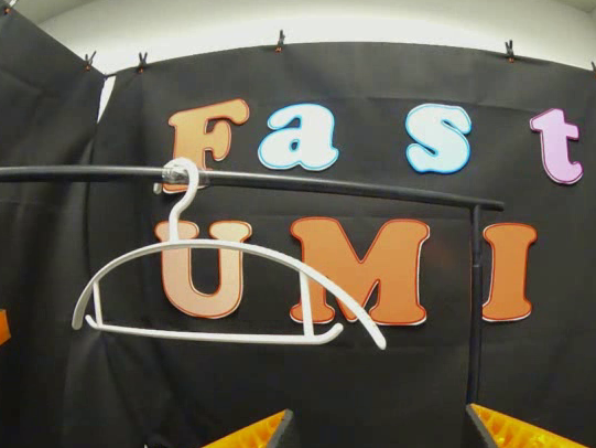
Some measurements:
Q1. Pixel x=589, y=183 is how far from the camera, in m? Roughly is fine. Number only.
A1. 0.84

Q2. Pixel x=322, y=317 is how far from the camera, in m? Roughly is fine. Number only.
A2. 0.94

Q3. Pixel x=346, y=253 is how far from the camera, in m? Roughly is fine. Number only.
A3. 0.94

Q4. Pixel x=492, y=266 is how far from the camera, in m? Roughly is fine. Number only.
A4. 0.87

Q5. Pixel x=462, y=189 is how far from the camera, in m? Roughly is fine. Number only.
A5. 0.92

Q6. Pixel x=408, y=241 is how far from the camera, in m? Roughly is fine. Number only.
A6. 0.91

